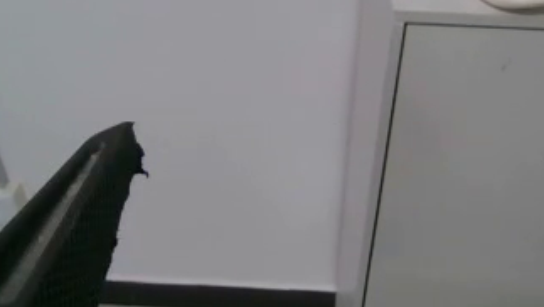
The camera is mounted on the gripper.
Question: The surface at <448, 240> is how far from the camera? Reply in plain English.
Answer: Maybe 461 mm.

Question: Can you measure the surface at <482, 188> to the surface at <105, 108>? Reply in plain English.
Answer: That's roughly 462 mm.

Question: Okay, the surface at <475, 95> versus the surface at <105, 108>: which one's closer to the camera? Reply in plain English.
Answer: The surface at <475, 95> is nearer.

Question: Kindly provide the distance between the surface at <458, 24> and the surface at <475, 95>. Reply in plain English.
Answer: Around 56 mm, point to point.

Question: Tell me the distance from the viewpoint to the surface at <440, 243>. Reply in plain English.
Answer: Its depth is about 463 mm.

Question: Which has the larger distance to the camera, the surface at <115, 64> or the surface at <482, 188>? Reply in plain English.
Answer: The surface at <115, 64> is farther.

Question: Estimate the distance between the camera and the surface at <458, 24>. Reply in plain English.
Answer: About 339 mm.

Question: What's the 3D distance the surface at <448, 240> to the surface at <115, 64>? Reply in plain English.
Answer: Roughly 422 mm.

